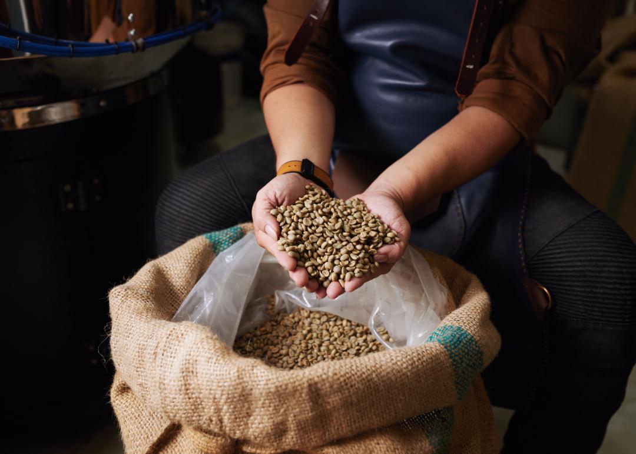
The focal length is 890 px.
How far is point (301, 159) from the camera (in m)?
1.14
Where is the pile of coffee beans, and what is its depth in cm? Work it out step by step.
Position in the image: (307, 339)
Edge pixels: (235, 341), (390, 337)
Size in pixels = √((390 - 235)² + (341 - 337)²) = 155 px
Actual size ≈ 18.6 cm
Depth = focal length · actual size / size in pixels = 890 · 18.6 / 155 = 106.8 cm
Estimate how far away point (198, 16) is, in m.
1.32
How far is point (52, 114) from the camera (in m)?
1.18
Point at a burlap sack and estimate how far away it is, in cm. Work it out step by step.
Position in the image: (294, 403)
Edge pixels: (113, 358), (485, 393)
Size in pixels = √((485 - 113)² + (393 - 358)²) = 374 px
Actual size ≈ 37.7 cm
Depth = focal length · actual size / size in pixels = 890 · 37.7 / 374 = 89.7 cm
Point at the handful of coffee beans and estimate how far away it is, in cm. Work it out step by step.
Position in the image: (331, 236)
Edge pixels: (271, 214), (397, 240)
Size in pixels = √((397 - 271)² + (240 - 214)²) = 129 px
Actual size ≈ 14.6 cm
Depth = focal length · actual size / size in pixels = 890 · 14.6 / 129 = 100.7 cm
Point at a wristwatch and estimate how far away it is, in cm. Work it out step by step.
Position in the image: (308, 173)
Edge pixels: (284, 164), (333, 183)
Size in pixels = √((333 - 284)² + (183 - 164)²) = 53 px
Actual size ≈ 6.6 cm
Depth = focal length · actual size / size in pixels = 890 · 6.6 / 53 = 110.8 cm
